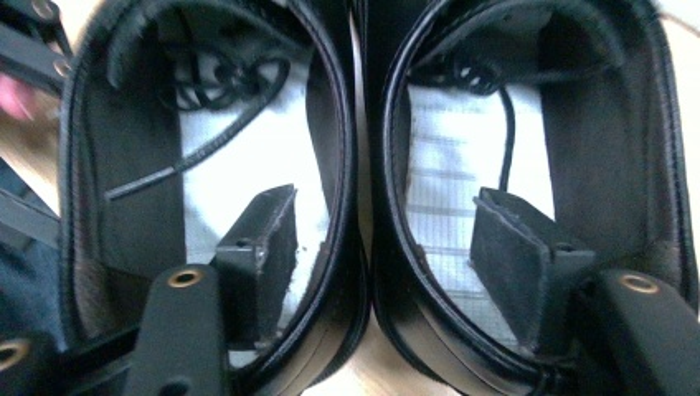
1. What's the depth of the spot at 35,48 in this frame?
The depth is 124 mm.
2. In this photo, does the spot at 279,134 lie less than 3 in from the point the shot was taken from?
No
